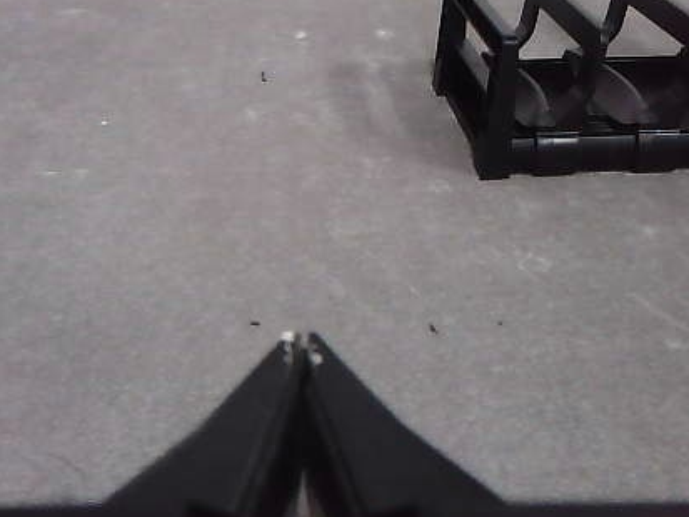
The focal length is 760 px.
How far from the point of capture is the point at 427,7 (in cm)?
62.6

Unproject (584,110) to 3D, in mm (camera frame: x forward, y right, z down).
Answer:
(415, 130, -80)

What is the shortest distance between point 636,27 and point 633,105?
0.20 meters

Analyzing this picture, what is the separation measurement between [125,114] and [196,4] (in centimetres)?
20.6

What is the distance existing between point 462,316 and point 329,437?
0.23 m

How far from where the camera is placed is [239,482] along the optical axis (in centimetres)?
8.4

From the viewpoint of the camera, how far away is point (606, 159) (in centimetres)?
41.6

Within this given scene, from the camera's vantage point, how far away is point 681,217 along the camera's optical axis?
0.39m

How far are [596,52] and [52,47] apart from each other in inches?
14.65

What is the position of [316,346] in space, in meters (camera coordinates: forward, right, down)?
(0.126, -0.005, 0.014)

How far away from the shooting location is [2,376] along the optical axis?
0.930 ft

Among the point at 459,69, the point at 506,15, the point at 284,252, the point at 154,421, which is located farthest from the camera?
the point at 506,15

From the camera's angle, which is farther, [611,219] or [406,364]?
[611,219]

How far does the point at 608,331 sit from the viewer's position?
1.045 ft

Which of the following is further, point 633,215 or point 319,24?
point 319,24

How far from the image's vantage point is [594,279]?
34.5 centimetres

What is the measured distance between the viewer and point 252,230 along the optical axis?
1.195ft

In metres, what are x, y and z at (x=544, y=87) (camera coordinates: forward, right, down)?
(0.472, 0.124, -0.106)

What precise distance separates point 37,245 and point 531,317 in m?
0.22

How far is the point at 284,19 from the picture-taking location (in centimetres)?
59.5

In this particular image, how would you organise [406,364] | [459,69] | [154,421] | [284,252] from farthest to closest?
[459,69], [284,252], [406,364], [154,421]

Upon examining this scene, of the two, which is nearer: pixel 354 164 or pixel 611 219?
pixel 611 219

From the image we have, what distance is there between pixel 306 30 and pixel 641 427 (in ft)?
1.32
